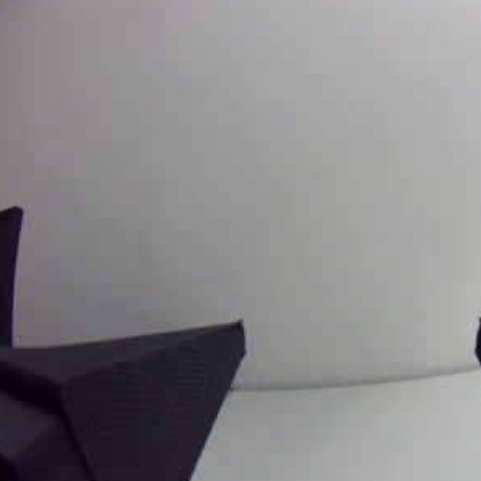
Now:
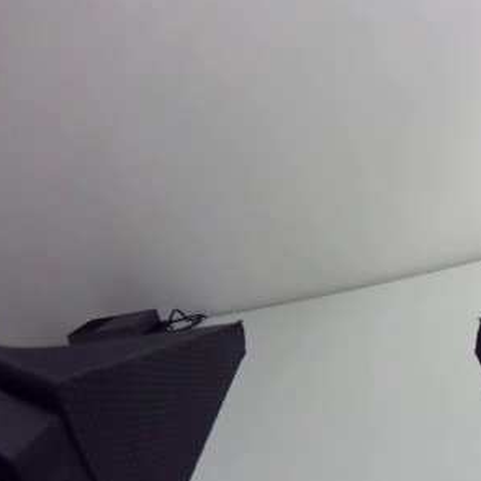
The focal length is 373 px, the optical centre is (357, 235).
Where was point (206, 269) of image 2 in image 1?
hidden
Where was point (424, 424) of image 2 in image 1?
out of view
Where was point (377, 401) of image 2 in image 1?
out of view
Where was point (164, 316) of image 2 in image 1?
hidden
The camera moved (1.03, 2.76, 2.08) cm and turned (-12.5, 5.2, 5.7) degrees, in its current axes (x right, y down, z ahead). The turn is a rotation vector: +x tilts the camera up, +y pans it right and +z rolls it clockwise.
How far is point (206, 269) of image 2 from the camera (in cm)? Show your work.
Match in image 1: hidden, so can't triangulate
Estimated depth ≈ 78.5 cm
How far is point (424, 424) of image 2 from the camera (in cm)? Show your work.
Match in image 1: out of view, so can't triangulate
Estimated depth ≈ 32.7 cm
